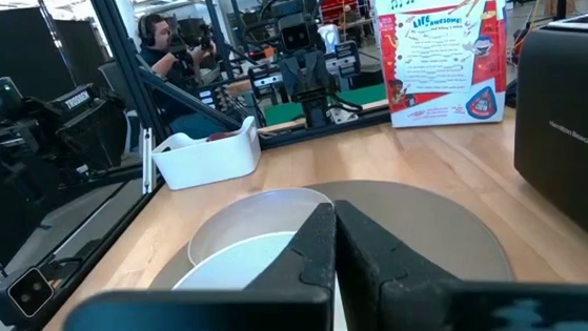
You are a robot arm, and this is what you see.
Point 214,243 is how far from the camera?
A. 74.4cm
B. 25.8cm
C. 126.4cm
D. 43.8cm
D. 43.8cm

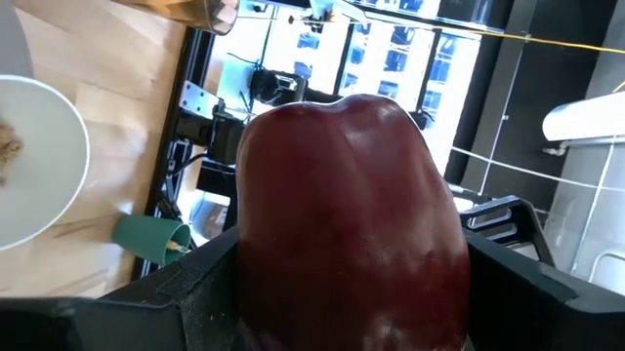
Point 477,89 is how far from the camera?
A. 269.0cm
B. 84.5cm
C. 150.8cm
A. 269.0cm

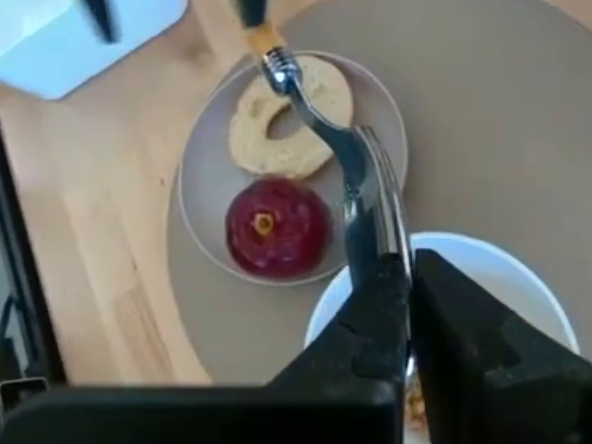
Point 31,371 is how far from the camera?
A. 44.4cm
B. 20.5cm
A. 44.4cm

